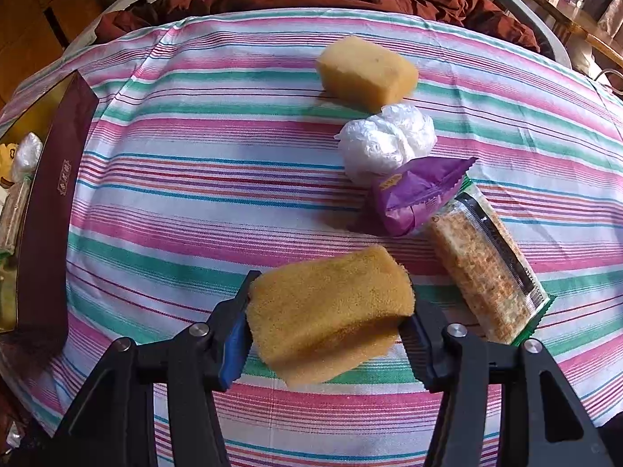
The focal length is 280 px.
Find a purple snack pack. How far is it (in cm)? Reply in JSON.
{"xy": [416, 195], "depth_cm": 12.1}
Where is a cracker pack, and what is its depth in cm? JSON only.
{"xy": [489, 267], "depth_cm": 13.4}
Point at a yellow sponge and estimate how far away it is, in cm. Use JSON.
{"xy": [331, 312], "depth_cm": 9.1}
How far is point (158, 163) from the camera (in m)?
0.184
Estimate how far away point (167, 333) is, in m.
0.130
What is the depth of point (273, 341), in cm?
8.3
